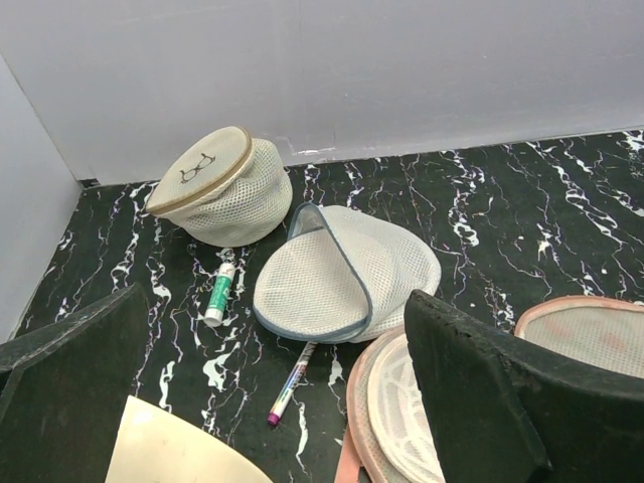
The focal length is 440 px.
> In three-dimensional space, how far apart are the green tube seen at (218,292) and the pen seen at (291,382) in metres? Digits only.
0.139
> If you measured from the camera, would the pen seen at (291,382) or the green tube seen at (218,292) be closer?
pen
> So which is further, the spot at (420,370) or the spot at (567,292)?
spot at (567,292)
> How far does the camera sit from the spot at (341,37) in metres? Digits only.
0.592
